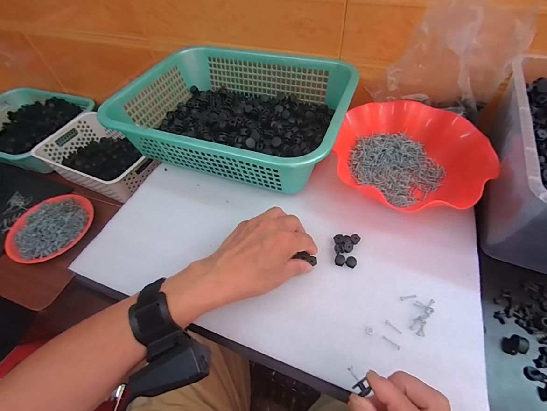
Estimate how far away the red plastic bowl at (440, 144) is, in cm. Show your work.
Endpoints: (339, 128), (498, 175)
Actual span ≈ 25.9 cm
Apparent span = √((498 − 339)² + (175 − 128)²) = 166 px
Focal length ≈ 270 px
Distance from the camera = focal length × actual span / apparent span = 270 × 25.9 / 166 = 42.1 cm
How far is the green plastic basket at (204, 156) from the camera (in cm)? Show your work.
Endpoints: (110, 96), (330, 153)
Actual span ≈ 41.1 cm
Apparent span = √((330 − 110)² + (153 − 96)²) = 227 px
Distance from the camera = focal length × actual span / apparent span = 270 × 41.1 / 227 = 48.9 cm
